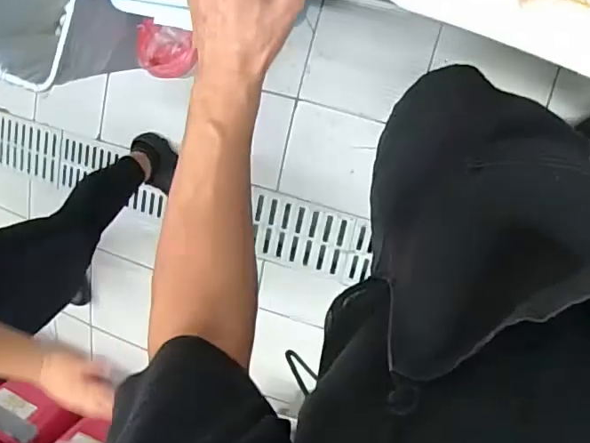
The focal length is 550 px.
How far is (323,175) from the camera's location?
143.2 centimetres

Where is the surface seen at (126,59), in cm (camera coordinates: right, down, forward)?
(-41.8, -37.7, 122.5)

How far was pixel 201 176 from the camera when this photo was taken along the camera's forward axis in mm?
403

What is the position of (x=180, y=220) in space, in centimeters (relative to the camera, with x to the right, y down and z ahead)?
(-8.6, -0.1, 40.3)

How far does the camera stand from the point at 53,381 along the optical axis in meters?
0.744

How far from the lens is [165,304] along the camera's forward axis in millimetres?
389

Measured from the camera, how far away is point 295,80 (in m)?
1.382

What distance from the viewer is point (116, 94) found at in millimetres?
1580

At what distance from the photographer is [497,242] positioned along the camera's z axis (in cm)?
36.1

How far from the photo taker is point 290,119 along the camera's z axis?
4.685 ft

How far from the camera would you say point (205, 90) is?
0.411 m
